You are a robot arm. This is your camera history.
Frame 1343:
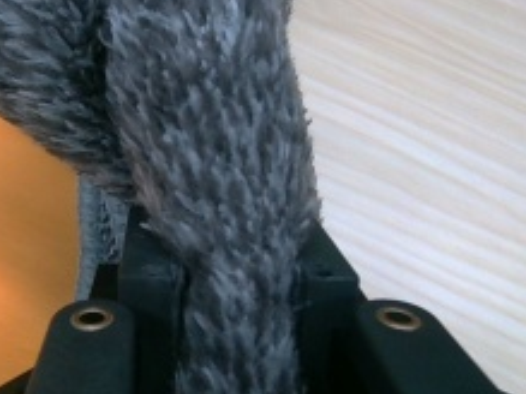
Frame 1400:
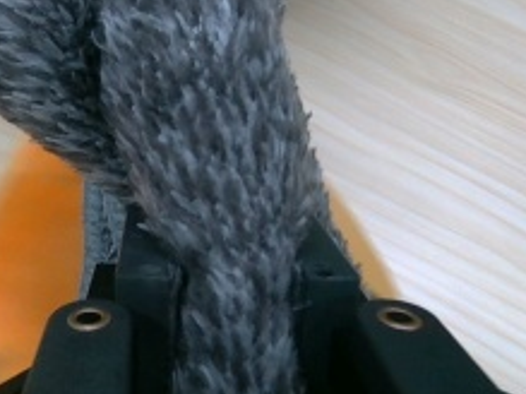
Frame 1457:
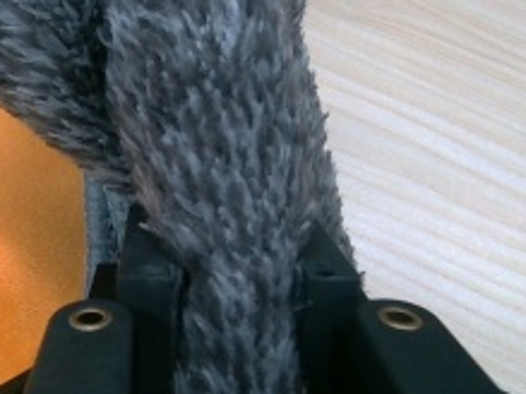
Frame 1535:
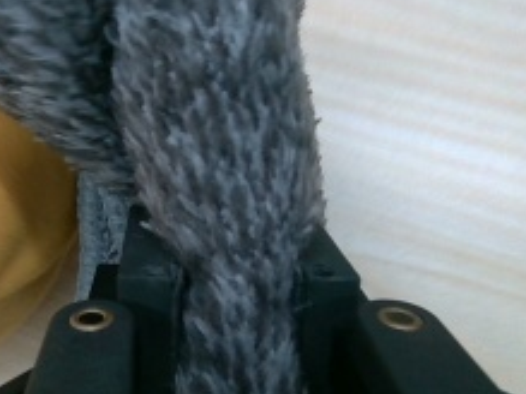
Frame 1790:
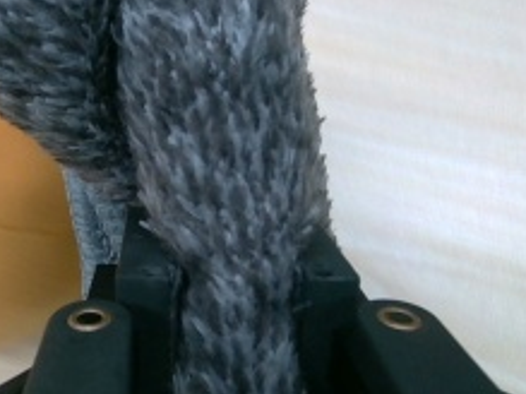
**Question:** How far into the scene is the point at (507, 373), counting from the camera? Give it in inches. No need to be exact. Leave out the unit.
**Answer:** 7

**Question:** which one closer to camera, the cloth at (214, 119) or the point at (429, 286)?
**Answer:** cloth at (214, 119)

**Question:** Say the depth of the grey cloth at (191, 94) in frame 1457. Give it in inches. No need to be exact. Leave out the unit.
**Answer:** 3

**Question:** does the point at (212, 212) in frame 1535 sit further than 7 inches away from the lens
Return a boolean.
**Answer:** False

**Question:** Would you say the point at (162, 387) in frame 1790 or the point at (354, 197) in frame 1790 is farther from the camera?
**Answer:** point at (354, 197) in frame 1790

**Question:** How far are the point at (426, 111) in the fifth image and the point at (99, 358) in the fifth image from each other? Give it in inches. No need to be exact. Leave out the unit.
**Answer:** 8

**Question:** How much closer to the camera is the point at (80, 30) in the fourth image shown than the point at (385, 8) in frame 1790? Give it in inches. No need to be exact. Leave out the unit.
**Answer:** 7

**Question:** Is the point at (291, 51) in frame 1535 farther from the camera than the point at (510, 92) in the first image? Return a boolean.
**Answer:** False

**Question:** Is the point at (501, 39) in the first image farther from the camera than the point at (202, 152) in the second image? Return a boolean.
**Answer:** True

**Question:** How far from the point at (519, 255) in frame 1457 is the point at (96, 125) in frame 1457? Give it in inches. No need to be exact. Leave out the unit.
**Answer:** 8

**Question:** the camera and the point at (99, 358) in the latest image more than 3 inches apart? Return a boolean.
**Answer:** False

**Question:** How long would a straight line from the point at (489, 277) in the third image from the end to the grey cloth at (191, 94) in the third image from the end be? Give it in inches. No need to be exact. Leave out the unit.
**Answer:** 7

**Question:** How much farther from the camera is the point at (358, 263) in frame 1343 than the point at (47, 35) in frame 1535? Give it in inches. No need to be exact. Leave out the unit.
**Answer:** 6

